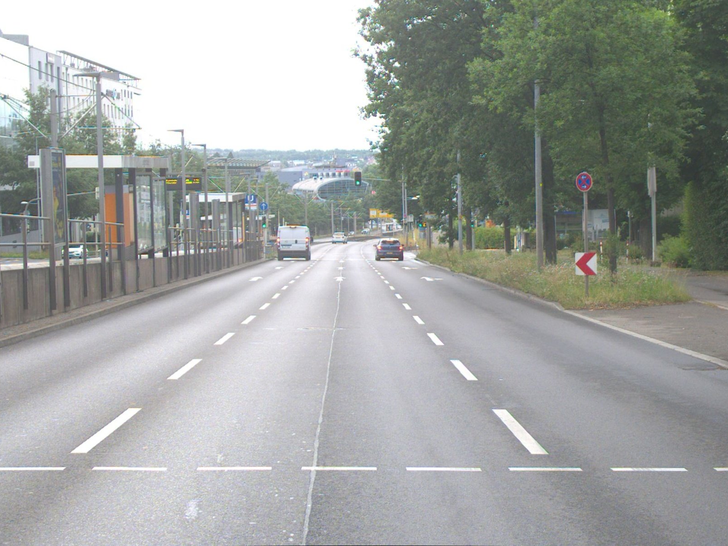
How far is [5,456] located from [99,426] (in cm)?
186

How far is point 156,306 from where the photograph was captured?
34798 millimetres

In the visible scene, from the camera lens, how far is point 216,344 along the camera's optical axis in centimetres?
2319

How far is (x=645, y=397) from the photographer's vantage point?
1568 cm

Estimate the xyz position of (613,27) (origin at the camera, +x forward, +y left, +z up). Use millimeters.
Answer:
(38369, -6130, 5998)

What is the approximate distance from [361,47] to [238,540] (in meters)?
40.5

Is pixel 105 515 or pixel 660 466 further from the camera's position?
pixel 660 466

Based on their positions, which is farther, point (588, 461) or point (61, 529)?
point (588, 461)

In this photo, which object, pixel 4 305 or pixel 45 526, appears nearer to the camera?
pixel 45 526

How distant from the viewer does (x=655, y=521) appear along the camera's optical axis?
8.79 m

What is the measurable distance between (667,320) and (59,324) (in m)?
11.2

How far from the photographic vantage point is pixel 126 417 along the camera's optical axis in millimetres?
13741

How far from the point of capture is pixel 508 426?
1318 centimetres

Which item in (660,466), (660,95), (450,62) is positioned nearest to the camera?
(660,466)

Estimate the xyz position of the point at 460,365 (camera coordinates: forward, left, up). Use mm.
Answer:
(19517, -1212, -1149)

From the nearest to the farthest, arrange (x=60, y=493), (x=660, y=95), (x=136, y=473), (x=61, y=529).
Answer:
(x=61, y=529) < (x=60, y=493) < (x=136, y=473) < (x=660, y=95)

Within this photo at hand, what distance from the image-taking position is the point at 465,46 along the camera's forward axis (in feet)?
154

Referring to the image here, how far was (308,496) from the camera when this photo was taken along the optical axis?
31.1 feet

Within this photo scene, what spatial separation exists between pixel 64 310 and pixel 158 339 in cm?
554

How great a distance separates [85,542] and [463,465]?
3567 mm

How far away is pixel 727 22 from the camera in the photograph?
4907 centimetres

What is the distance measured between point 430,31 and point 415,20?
71cm

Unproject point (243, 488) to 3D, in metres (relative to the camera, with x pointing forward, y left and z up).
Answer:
(9.77, 0.75, -1.34)
